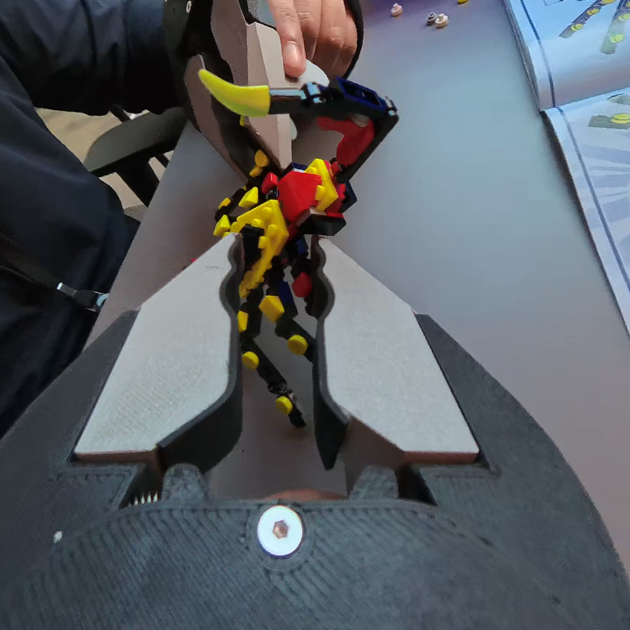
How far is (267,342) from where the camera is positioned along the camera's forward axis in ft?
0.636

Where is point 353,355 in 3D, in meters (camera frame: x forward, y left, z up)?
(0.085, -0.008, -0.008)

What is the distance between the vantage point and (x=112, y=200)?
0.384 m

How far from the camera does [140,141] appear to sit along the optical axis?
46.4 cm

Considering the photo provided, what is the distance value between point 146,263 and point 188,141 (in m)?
0.136

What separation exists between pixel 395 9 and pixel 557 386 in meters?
0.304

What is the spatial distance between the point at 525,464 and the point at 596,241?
127 millimetres

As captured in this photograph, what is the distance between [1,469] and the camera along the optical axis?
0.059 metres

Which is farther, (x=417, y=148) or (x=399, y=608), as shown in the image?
(x=417, y=148)

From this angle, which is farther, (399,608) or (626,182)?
(626,182)

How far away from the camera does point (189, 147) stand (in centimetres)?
31.8

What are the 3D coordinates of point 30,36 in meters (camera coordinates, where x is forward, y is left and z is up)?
(0.290, 0.260, 0.254)

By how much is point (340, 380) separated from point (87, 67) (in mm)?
432

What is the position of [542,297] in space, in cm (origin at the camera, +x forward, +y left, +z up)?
(15.8, -8.8, 0.8)

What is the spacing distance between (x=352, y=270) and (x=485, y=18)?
250mm

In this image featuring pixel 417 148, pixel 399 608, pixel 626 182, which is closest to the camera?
pixel 399 608

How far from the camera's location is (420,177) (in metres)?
0.205

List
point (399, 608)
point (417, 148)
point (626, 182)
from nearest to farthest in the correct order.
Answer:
point (399, 608) < point (626, 182) < point (417, 148)

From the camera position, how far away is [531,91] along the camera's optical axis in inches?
8.00

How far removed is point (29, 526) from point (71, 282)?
32.5cm

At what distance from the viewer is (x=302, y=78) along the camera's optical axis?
6.92 inches

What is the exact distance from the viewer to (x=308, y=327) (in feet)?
0.620
